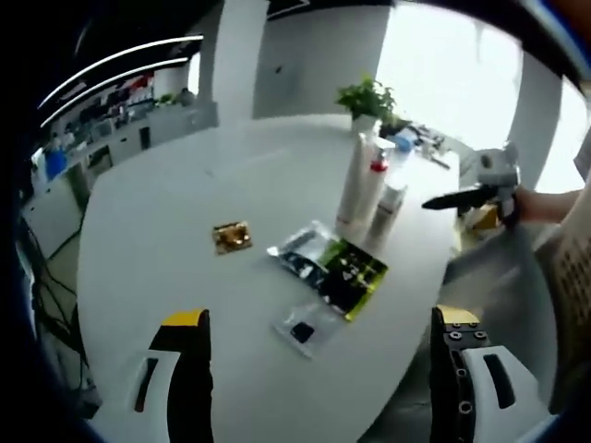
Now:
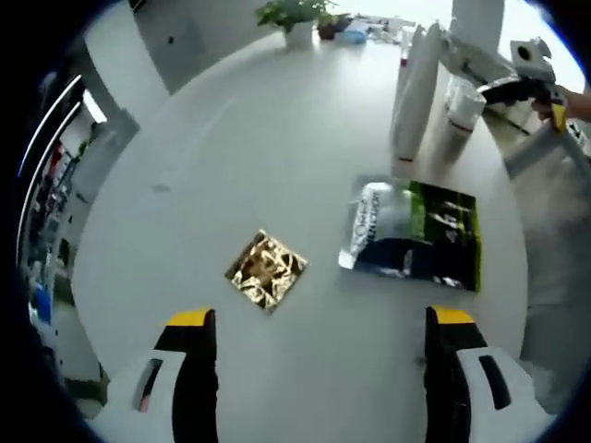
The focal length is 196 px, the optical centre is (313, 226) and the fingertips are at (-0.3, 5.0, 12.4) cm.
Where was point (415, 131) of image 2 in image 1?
[350, 204]
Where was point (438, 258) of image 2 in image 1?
[327, 282]
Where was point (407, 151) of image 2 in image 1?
[344, 216]
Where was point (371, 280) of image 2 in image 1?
[280, 269]
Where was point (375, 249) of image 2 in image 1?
[291, 256]
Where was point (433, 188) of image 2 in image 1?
[352, 246]
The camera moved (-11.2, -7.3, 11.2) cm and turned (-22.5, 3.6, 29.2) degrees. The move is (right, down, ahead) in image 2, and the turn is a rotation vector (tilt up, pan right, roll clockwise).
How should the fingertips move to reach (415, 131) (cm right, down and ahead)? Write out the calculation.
Same point in image 1: (350, 204)
Lens distortion: too large to triangulate
Estimated depth ≈ 14.8 cm
Right of the camera ≈ 9.3 cm
Down from the camera ≈ -8.8 cm
From the fingertips = (right, down, depth) - fingertips = (9.3, -8.8, 14.8) - (-0.3, 5.0, 12.4) = (9.6, -13.8, 2.4) cm
Between the fingers? no
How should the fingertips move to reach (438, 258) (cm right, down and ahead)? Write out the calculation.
Same point in image 1: (327, 282)
Lens distortion: too large to triangulate
Estimated depth ≈ 16.2 cm
Right of the camera ≈ 12.1 cm
Down from the camera ≈ 3.1 cm
From the fingertips = (right, down, depth) - fingertips = (12.1, 3.1, 16.2) - (-0.3, 5.0, 12.4) = (12.4, -1.9, 3.8) cm
Between the fingers? no
